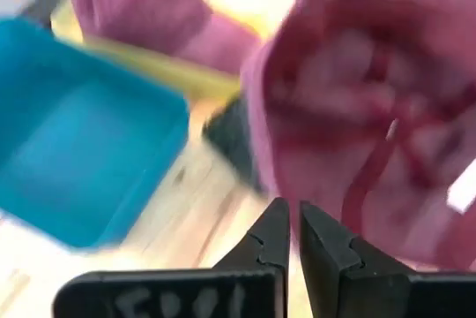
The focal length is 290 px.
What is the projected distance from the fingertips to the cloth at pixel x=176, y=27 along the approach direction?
0.280 metres along the approach axis.
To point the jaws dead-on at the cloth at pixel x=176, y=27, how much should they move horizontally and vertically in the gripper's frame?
You'd go 0.124 metres left and 0.090 metres up.
